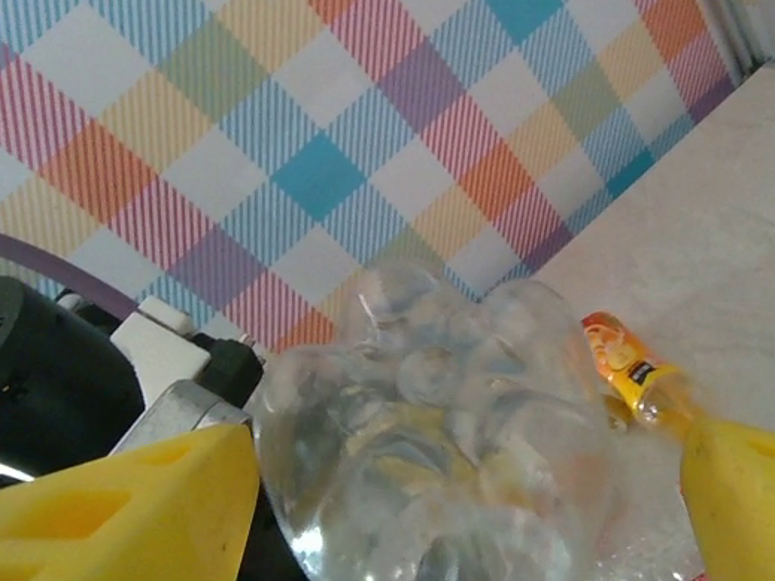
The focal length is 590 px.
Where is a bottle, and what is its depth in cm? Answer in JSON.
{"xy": [652, 386], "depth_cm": 52.9}
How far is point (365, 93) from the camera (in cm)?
72.4
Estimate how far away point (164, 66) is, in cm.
63.9
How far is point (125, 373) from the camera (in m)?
0.221
